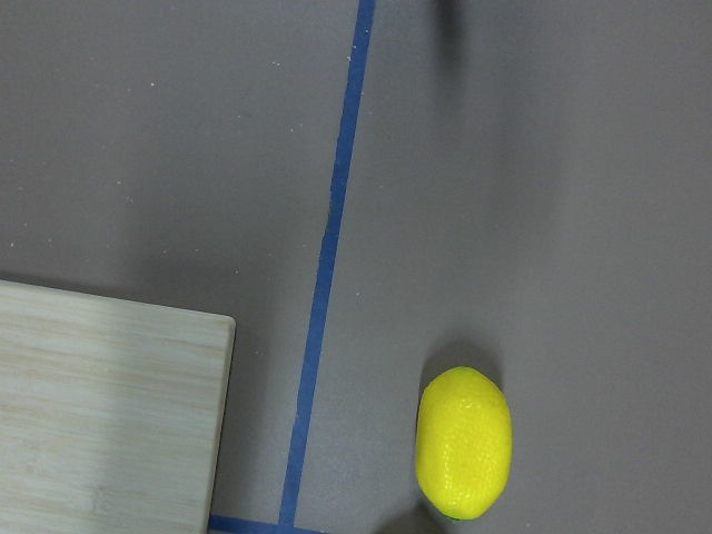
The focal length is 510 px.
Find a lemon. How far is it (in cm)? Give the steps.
Location: (463, 439)
Edge pixels: (416, 443), (511, 443)
Apparent span = 511 − 416 = 95 px
Real span ≈ 5.2 cm
Distance from the camera = focal length × real span ÷ apparent span = 510 × 5.2 ÷ 95 = 27.9 cm
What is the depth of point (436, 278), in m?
0.320
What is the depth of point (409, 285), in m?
0.321
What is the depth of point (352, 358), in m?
0.323
